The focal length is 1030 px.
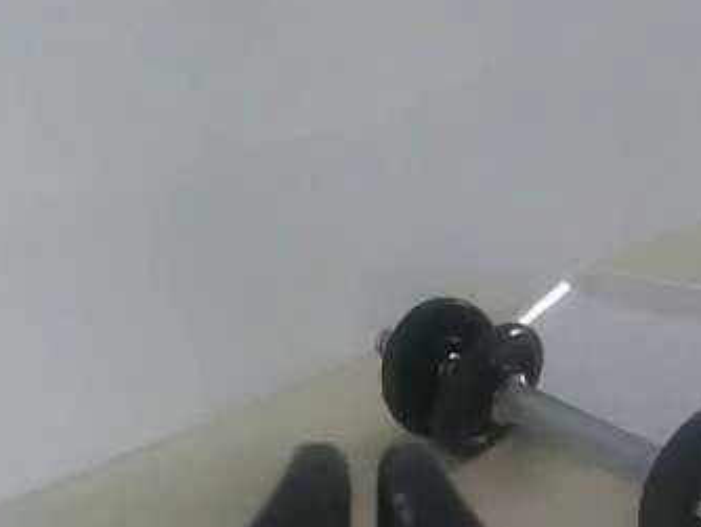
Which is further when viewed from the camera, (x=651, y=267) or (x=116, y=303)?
(x=651, y=267)

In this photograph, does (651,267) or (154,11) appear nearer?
(154,11)

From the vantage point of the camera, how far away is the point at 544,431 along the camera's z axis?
1.882 feet

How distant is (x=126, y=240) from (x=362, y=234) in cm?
16.8

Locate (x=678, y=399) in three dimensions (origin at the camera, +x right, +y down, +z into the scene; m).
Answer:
(0.204, 0.085, 0.637)

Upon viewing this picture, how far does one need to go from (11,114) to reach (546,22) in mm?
375

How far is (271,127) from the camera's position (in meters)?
0.668

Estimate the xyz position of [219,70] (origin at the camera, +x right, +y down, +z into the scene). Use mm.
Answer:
(-81, -119, 640)

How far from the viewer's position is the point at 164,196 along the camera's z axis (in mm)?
649

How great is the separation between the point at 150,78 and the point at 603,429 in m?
0.332

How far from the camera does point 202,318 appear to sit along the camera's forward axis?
68.7 centimetres

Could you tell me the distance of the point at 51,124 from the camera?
0.605 m

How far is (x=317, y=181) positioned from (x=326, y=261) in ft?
0.193

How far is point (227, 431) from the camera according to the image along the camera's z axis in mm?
685

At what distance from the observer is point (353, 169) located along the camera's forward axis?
70.6cm

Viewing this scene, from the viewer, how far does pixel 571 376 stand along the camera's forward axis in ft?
2.226

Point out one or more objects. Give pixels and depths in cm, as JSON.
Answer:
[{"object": "bar", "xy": [588, 435], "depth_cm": 55.3}]
